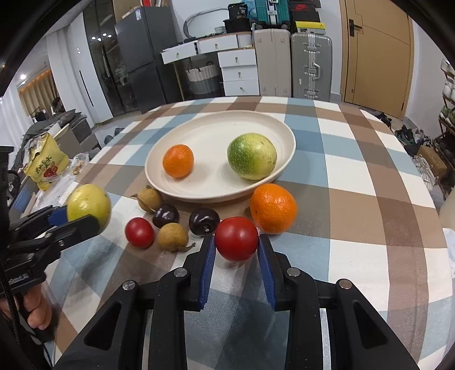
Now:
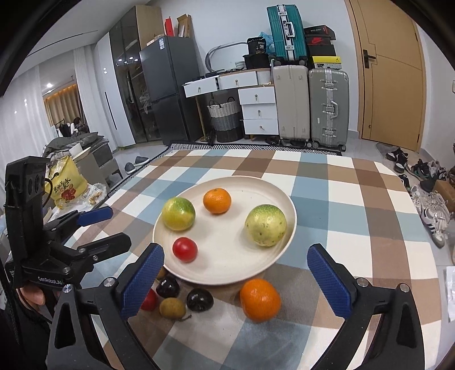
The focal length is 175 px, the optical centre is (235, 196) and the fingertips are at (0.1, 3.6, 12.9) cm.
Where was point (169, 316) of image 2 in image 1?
[171, 245]
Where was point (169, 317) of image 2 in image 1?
[170, 247]
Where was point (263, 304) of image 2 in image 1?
[280, 205]
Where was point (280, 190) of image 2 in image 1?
[274, 119]
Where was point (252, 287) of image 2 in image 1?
[265, 190]
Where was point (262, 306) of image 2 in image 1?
[279, 207]
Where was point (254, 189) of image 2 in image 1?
[247, 121]
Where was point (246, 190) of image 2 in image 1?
[238, 123]
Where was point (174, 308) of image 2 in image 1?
[176, 232]
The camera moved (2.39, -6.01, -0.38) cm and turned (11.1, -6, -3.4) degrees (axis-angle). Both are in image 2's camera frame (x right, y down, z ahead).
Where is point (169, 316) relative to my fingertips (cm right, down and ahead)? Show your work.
Match in image 1: (171, 245)
Lens distortion: too large to triangulate
Depth by eye ≈ 14.6 cm
Right of the camera ≈ -7.1 cm
Down from the camera ≈ 13.0 cm
Offset = (right, down, depth) - fingertips = (-7.1, 13.0, 14.6) - (0.1, 3.6, 12.9) = (-7.2, 9.4, 1.7) cm
Is that point where the fingertips would close? no
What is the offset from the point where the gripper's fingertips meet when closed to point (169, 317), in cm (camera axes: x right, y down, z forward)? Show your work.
Match in image 1: (170, 247)
Lens distortion: too large to triangulate
Depth by eye ≈ 14.6 cm
Right of the camera ≈ -7.2 cm
Down from the camera ≈ 13.1 cm
Offset = (right, down, depth) - fingertips = (-7.2, 13.1, 14.6) - (0.1, 3.6, 12.9) = (-7.3, 9.5, 1.7) cm
Is that point where the fingertips would close? no
